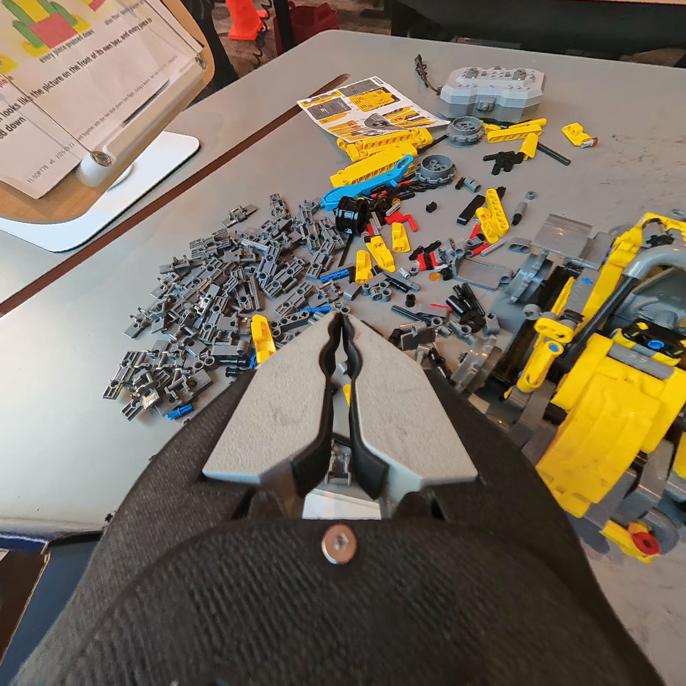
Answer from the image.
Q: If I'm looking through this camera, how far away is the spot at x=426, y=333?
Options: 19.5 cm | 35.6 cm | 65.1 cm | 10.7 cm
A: 19.5 cm
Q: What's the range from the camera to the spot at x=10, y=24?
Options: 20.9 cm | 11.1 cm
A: 20.9 cm
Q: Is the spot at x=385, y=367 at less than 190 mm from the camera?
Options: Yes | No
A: Yes
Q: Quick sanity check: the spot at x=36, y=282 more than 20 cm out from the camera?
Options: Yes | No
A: Yes
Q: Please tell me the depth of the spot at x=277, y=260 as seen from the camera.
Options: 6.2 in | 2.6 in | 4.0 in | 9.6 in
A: 9.6 in
